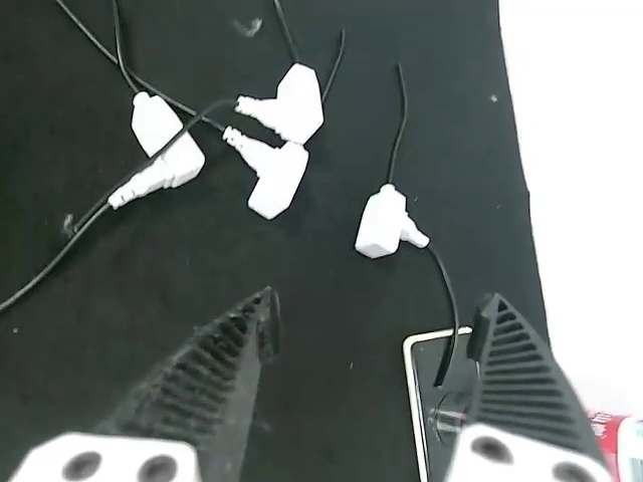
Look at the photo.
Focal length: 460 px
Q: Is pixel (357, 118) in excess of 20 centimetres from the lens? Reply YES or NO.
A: YES
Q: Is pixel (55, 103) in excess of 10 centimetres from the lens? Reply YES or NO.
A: YES
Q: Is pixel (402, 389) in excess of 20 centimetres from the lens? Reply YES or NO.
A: YES
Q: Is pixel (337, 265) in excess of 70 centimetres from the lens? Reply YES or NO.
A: NO
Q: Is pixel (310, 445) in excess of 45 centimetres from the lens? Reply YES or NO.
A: NO
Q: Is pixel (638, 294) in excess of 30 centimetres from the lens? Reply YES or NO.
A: YES
